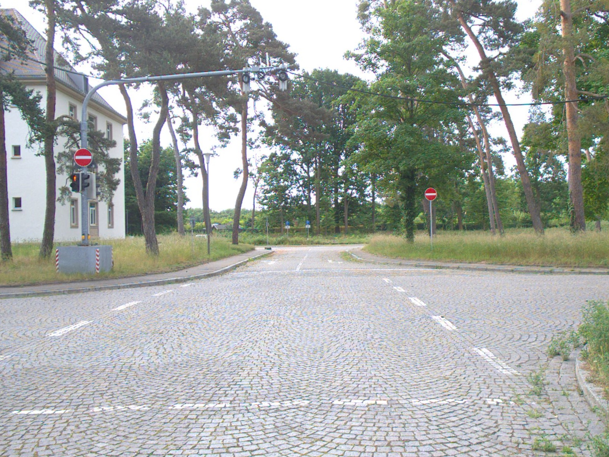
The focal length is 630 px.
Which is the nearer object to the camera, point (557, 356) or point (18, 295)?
point (557, 356)

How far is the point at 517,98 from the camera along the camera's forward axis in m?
25.8

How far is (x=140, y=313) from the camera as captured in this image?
12.2 m

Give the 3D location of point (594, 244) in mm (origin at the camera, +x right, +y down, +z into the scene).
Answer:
(11112, 575, 23549)

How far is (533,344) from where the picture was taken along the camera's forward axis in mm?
8099

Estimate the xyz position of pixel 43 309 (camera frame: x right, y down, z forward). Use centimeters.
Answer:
(-555, 165, 1363)

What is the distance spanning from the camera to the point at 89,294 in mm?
17539

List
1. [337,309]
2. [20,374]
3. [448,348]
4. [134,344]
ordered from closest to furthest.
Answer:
1. [20,374]
2. [448,348]
3. [134,344]
4. [337,309]

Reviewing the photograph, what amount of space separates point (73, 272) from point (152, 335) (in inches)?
508

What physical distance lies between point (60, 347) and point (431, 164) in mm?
28518

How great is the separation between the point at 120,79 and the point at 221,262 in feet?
37.9

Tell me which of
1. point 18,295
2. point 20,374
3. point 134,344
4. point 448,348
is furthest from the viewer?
point 18,295

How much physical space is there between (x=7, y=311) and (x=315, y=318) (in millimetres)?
7143

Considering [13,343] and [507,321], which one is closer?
[13,343]

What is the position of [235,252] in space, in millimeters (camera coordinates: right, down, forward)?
(-4584, 1549, 42096)

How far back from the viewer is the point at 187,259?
1176 inches

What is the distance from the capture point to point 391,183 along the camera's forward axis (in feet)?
122

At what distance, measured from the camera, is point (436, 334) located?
29.6 ft

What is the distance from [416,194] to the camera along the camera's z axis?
3585 centimetres

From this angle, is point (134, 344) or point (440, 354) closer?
point (440, 354)

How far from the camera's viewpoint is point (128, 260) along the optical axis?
26.4 meters

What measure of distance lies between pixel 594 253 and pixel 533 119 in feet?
19.9

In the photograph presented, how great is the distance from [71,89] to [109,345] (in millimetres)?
42813
